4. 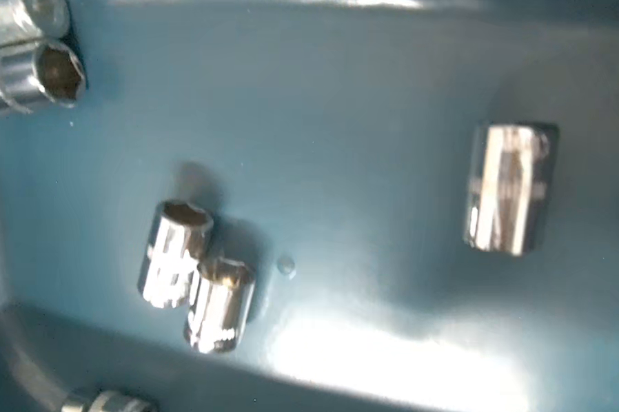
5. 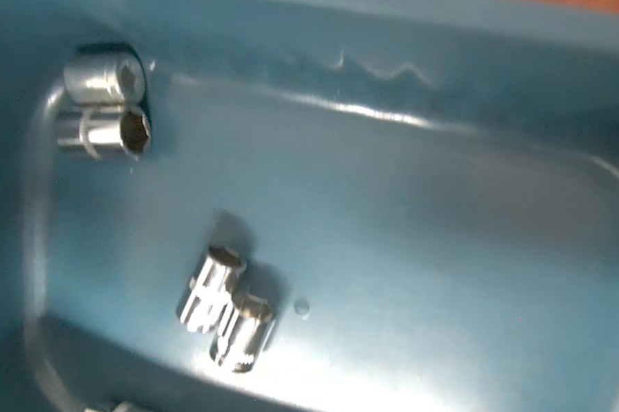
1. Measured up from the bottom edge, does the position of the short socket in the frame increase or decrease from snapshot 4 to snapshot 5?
Increase
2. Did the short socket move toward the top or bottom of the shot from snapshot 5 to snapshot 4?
Bottom
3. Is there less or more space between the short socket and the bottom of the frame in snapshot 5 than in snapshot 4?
More
